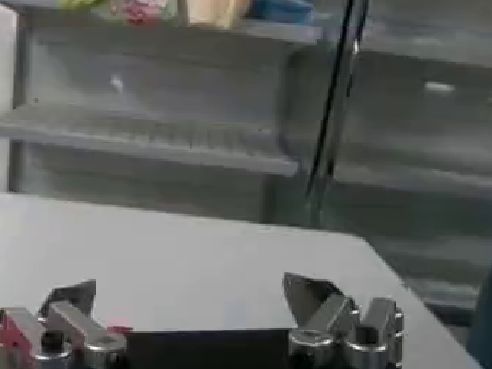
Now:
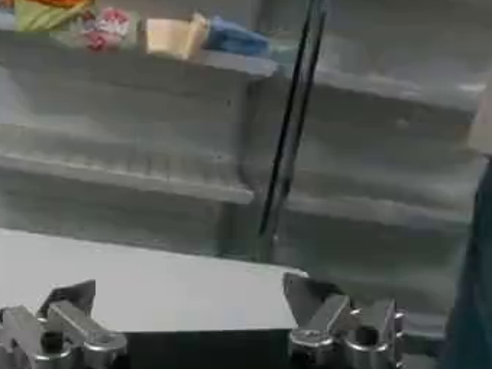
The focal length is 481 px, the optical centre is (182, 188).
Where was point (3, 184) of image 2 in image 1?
[48, 161]
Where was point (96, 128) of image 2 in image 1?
[137, 103]
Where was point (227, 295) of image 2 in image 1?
[285, 261]
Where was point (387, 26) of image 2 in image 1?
out of view
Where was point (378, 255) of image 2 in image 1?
[426, 226]
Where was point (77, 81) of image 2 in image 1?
[117, 57]
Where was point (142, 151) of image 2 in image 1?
[183, 125]
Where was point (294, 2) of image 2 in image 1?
out of view
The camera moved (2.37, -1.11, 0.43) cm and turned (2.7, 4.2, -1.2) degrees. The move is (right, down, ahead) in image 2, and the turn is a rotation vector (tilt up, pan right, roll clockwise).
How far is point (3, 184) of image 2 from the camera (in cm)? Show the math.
Match in image 1: (48, 161)
Lens distortion: small
Corrected for the turn = (48, 161) rotated by (-2.7, -4.2, 1.2) degrees = (10, 180)
Shift in x = 10 - 3 = 7 px, too small to triangulate
Depth by eye: about 166.8 cm
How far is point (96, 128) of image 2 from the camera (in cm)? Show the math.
Match in image 1: (137, 103)
Lens distortion: small
Corrected for the turn = (137, 103) rotated by (-2.7, -4.2, 1.2) degrees = (103, 124)
Shift in x = 103 - 96 = 7 px, too small to triangulate
Depth by eye: about 165.6 cm
